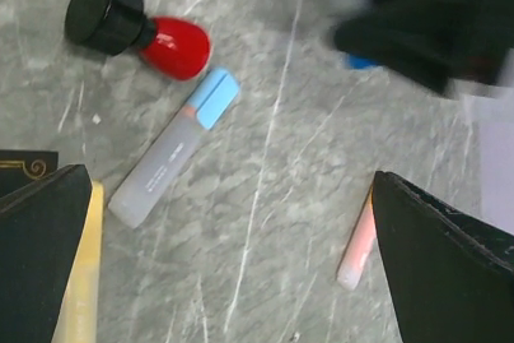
1. Is the red bottle seen at (149, 40) still farther away than 0.063m along the line the tool tip is pointing?
yes
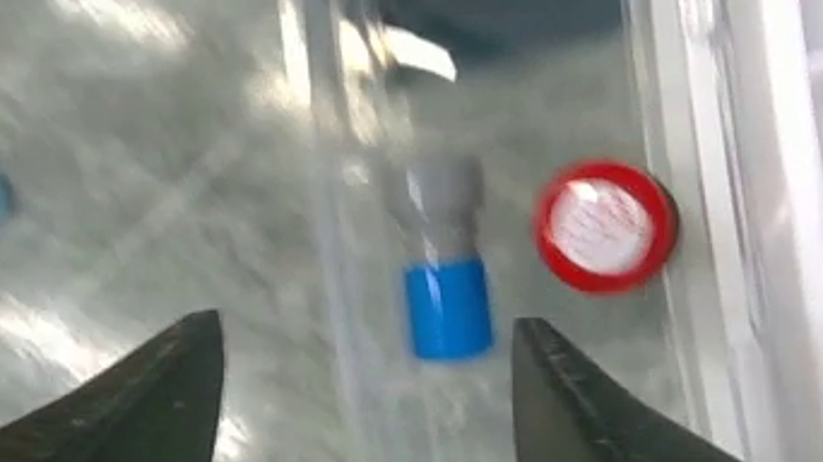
2. Is the red-capped stamp seen at (605, 227) still farther away than 0.16m along the line the tool tip is pointing?
no
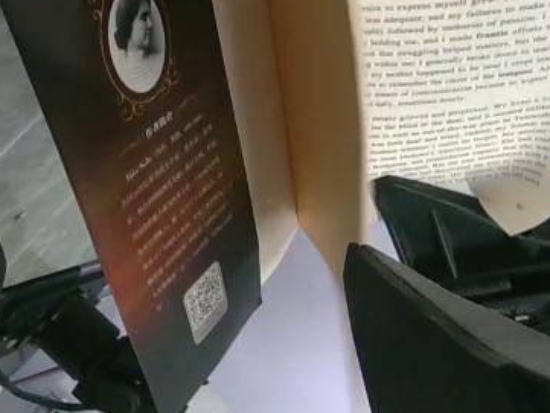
3. Is the printed page seen at (473, 11) still farther away than 0.041m along the line the tool tip is pointing?
yes
